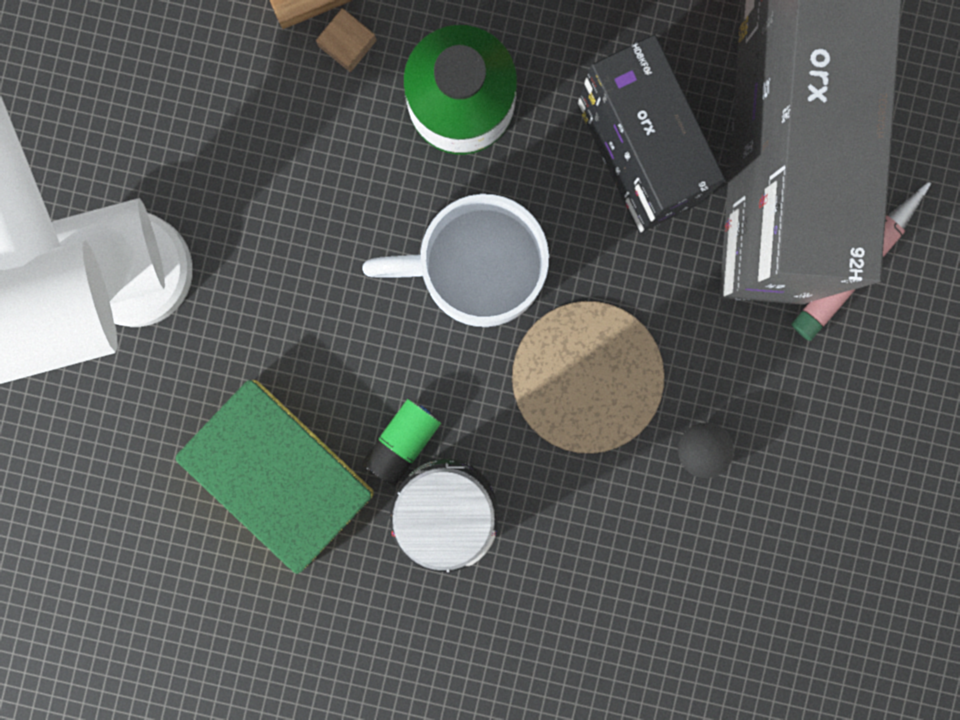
From the mug at 477,260 to the battery at 401,442 it is 0.13 m.
Relative to the camera, the mug at 477,260 sits at a depth of 1.49 m.
From the viewpoint of this photo, the ball at 706,450 is 1.46 m away.
The estimated depth of the coaster at 588,377 from the camera is 1.49 m.
The depth at the battery at 401,442 is 1.47 m.
From where the picture was taken, the surface at 450,242 is about 1.49 m away.
The distance from the camera to the surface at 314,440 is 1.46 m.
